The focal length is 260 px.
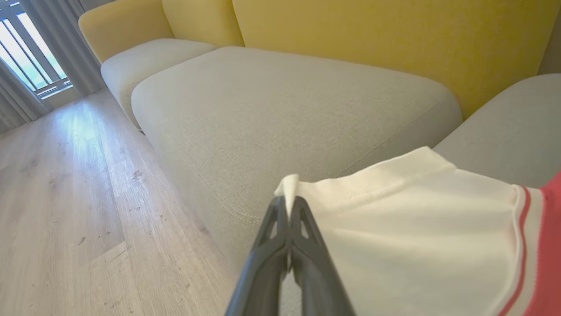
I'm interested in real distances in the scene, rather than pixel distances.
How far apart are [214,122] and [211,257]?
40.3 centimetres

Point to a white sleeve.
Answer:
(428, 236)

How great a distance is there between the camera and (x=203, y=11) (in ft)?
5.027

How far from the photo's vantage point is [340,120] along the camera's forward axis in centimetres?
50.4

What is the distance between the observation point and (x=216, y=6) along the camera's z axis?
137.0cm

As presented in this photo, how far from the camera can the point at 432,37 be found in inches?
23.33

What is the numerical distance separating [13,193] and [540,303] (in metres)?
2.101

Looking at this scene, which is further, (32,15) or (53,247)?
(32,15)

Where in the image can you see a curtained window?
(13, 37)

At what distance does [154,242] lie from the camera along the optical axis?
869mm

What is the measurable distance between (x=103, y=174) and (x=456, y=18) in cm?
153.6

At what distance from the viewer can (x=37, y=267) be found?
905 millimetres

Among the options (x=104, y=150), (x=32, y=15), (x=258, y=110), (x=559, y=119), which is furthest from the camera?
(x=32, y=15)

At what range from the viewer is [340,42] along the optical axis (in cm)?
82.9

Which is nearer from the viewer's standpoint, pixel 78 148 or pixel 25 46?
pixel 78 148

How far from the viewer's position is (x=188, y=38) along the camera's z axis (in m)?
1.949

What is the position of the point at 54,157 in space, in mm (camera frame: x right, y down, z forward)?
(-1446, -5, 1685)

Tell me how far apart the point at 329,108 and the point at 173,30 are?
2.085 metres

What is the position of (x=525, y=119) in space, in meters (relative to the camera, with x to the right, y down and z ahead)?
(0.357, -0.058, 0.369)
